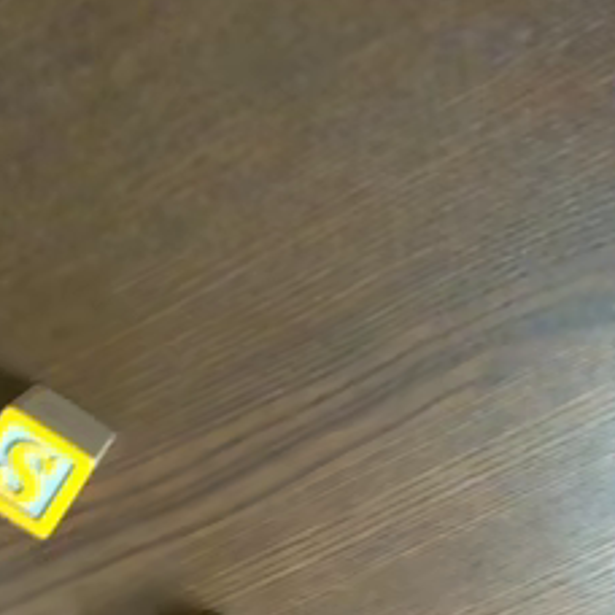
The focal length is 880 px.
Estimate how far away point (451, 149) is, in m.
0.26
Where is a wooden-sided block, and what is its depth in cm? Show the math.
Position in the image: (47, 441)
Edge pixels: (1, 512), (71, 404)
Apparent span = sqrt((71 - 1)^2 + (512 - 404)^2) = 129 px
Actual span: about 3.9 cm
Depth = focal length * actual span / apparent span = 880 * 3.9 / 129 = 26.6 cm
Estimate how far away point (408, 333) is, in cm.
27.4
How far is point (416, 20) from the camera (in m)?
0.25
